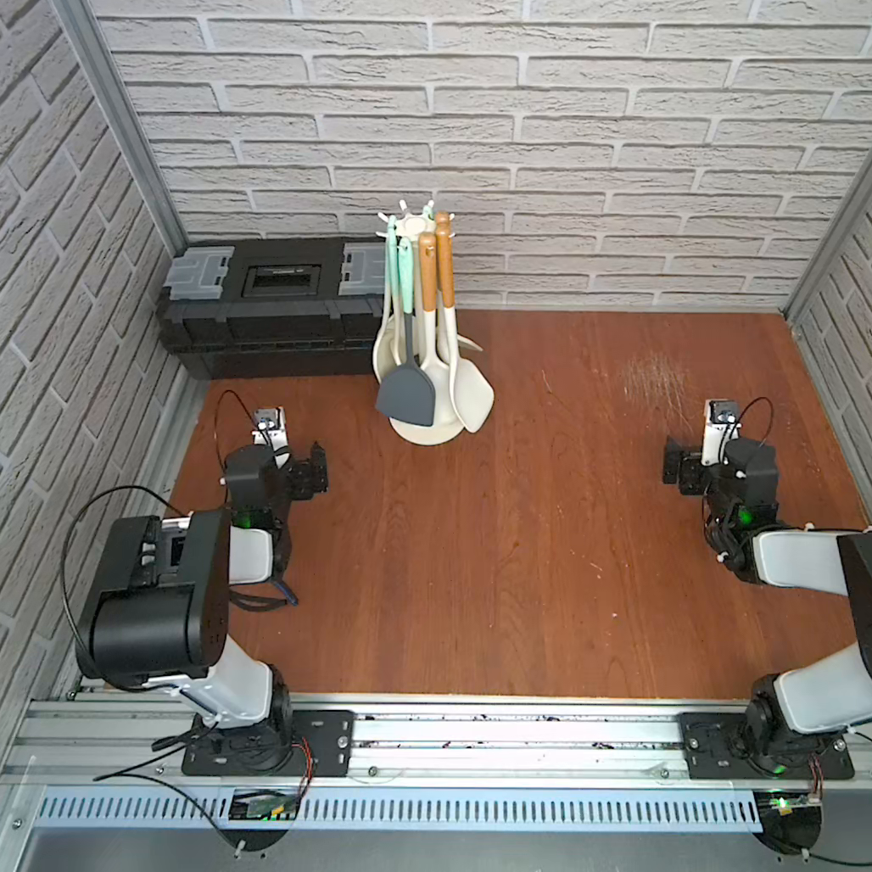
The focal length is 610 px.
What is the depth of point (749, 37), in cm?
86.9
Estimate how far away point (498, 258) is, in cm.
118.1
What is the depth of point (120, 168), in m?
0.967
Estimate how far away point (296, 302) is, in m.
0.997
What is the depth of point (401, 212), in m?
0.780
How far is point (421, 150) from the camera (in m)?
1.005
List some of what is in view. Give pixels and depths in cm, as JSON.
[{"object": "black plastic toolbox", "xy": [227, 309], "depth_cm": 98.5}]
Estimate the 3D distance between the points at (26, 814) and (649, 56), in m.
1.251
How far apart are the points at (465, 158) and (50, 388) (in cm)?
69.3
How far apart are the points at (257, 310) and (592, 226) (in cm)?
60.8
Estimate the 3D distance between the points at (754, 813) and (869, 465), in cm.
59.3
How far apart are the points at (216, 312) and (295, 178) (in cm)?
26.5
